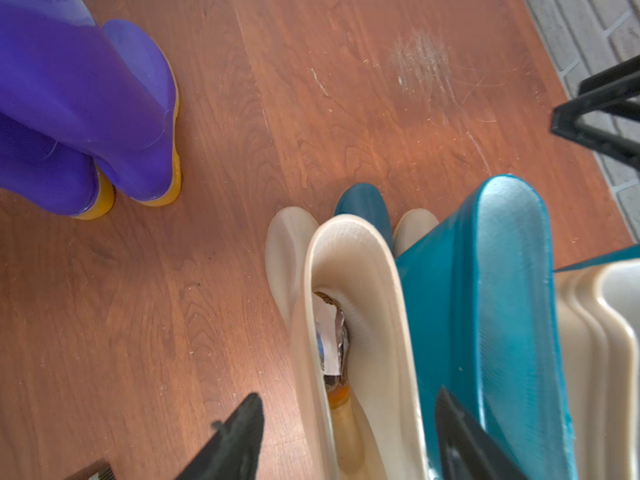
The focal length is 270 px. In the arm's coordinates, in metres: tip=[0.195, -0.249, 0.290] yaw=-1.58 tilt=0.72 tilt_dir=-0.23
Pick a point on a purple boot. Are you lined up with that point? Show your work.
Purple boot: pixel (78, 79)
Spot straight below the gripper: (311, 338)
Error right in the image ~ -0.175 m
Error up in the image ~ 0.176 m
Image right, in the arm's axes = (cos(yaw), sin(yaw)) = (cos(-1.58), sin(-1.58)) = (-0.009, -1.000)
Image up, in the arm's axes = (-sin(yaw), cos(yaw)) = (1.000, -0.009)
Move = error right * image right + error up * image up = -0.175 * (-0.009, -1.000) + 0.176 * (1.000, -0.009) = (0.178, 0.173) m
New position = tip + move = (0.195, -0.249) + (0.178, 0.173) = (0.373, -0.076) m
Distance to move = sqrt(0.178**2 + 0.173**2) = 0.248 m
Lined up (within 0.02 m)? 0.248 >= 0.02, so no
